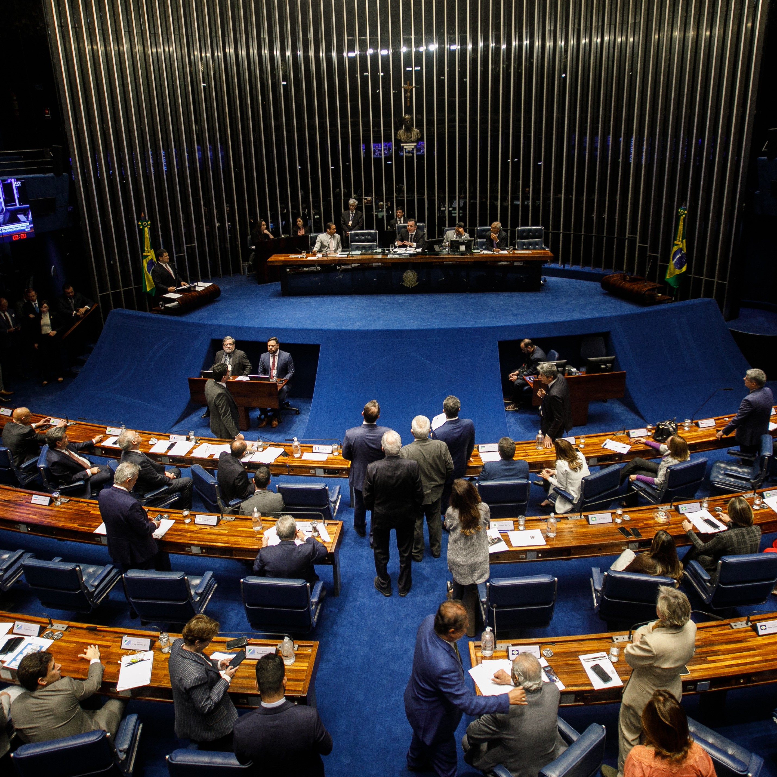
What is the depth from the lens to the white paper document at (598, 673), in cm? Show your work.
Opposite edges: (578, 657), (622, 685)
True span across the view ≈ 33.8 cm
Apparent span = sqrt((622 - 578)^2 + (685 - 657)^2) = 52 px
Focal length ≈ 640 px
Distance from the camera = focal length * true span / apparent span = 640 * 33.8 / 52 = 416.0 cm
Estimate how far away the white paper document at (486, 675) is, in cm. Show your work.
Opposite edges: (468, 670), (511, 670)
True span across the view ≈ 26.7 cm
Apparent span = 511 - 468 = 43 px
Distance from the camera = focal length * true span / apparent span = 640 * 26.7 / 43 = 397.4 cm
